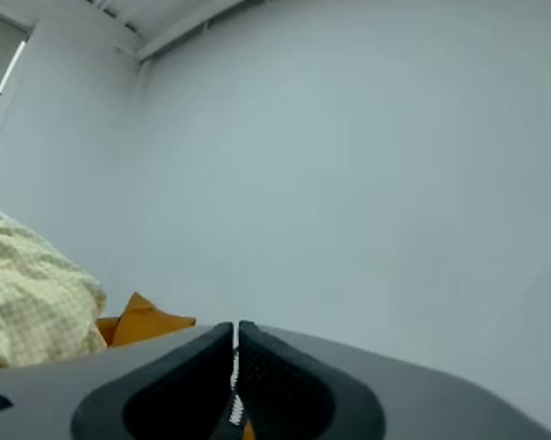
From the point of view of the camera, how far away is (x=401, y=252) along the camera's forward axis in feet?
2.690

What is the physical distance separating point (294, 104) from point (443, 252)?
864mm

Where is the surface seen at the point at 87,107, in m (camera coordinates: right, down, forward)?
(-1.439, -0.858, 1.506)

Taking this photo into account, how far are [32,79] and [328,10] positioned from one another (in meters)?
2.002

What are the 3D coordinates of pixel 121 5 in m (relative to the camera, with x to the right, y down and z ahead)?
(-1.196, -1.716, 1.366)

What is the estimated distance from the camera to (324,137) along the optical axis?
101.7 cm

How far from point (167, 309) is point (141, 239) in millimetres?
499

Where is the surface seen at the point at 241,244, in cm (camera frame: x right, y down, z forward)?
(-15.1, 10.9, 111.6)

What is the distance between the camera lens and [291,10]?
122.0 cm

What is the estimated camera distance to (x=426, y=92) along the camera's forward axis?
845mm

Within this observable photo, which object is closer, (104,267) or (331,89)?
(331,89)

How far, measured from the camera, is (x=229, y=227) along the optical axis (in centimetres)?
116.2

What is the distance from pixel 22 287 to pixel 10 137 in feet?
6.201

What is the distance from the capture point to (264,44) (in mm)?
1268

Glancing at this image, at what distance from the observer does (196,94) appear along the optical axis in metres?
1.464

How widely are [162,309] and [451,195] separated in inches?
55.82

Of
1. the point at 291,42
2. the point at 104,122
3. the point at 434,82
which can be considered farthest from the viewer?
the point at 104,122

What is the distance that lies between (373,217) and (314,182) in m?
0.267

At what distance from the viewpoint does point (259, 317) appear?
3.310ft

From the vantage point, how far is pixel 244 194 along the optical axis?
3.792ft

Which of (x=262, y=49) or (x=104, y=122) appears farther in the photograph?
(x=104, y=122)

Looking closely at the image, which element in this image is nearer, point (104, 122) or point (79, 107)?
point (79, 107)

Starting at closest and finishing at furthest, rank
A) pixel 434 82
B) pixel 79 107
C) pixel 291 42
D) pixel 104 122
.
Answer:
1. pixel 434 82
2. pixel 291 42
3. pixel 79 107
4. pixel 104 122
